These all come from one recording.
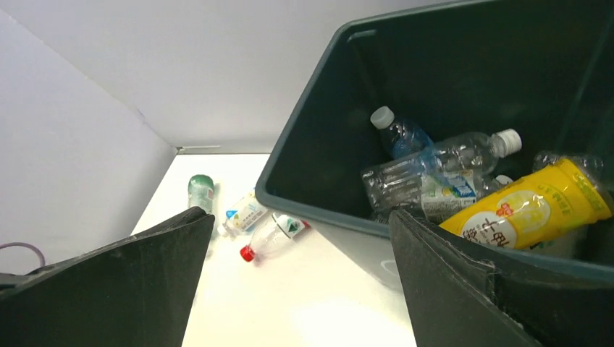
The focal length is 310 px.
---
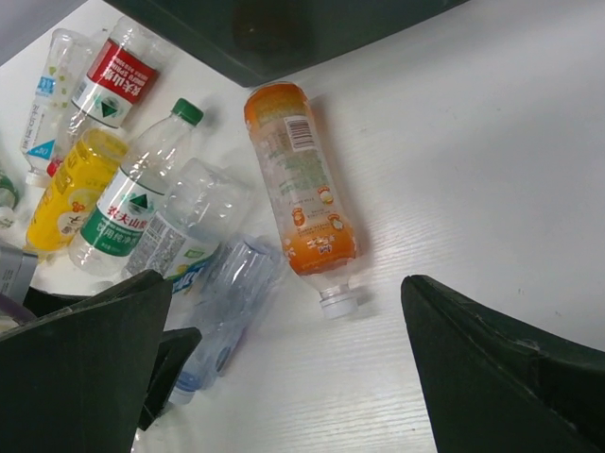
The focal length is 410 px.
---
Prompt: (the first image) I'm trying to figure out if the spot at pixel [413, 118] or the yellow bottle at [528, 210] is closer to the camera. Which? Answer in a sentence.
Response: Between the spot at pixel [413, 118] and the yellow bottle at [528, 210], the one closer to the camera is the yellow bottle at [528, 210].

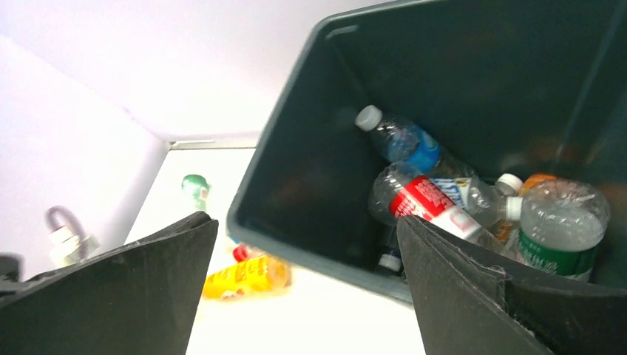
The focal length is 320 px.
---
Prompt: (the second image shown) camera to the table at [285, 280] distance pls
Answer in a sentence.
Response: The table at [285, 280] appears at a camera distance of 41.3 centimeters.

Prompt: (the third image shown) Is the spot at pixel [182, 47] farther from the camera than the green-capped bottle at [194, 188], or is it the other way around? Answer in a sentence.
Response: Of the pair the spot at pixel [182, 47] and the green-capped bottle at [194, 188], the one farther out is the green-capped bottle at [194, 188].

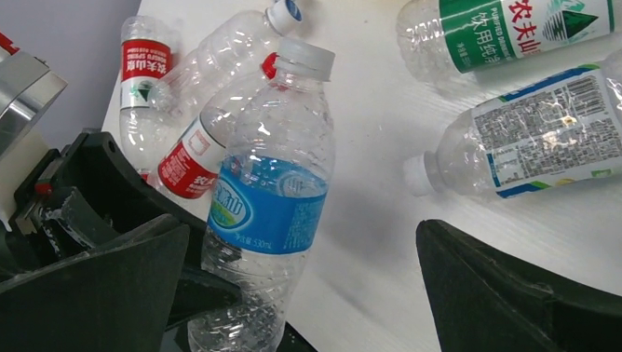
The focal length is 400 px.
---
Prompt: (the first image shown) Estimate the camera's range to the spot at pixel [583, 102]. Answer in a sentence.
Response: In camera coordinates, the spot at pixel [583, 102] has a depth of 35.0 centimeters.

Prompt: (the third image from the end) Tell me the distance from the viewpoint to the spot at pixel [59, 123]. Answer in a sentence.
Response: Along the camera's viewing axis, the spot at pixel [59, 123] is 51.4 centimeters out.

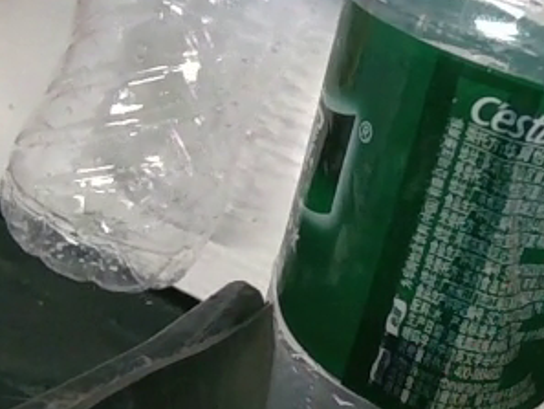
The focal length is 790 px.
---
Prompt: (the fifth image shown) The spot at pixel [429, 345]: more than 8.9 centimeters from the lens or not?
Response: yes

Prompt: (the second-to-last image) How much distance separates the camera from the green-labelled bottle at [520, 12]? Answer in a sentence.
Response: The green-labelled bottle at [520, 12] appears at a camera distance of 24.3 centimeters.

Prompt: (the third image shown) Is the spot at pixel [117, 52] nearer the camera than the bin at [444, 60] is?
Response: no

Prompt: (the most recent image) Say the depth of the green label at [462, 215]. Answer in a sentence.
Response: The green label at [462, 215] appears at a camera distance of 10.9 centimeters.

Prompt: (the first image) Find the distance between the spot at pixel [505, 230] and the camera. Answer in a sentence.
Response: The scene depth at the spot at pixel [505, 230] is 29.8 centimeters.

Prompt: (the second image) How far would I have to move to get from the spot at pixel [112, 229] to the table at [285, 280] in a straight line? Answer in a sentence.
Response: A string stretched from the spot at pixel [112, 229] to the table at [285, 280] would measure 20.2 centimeters.

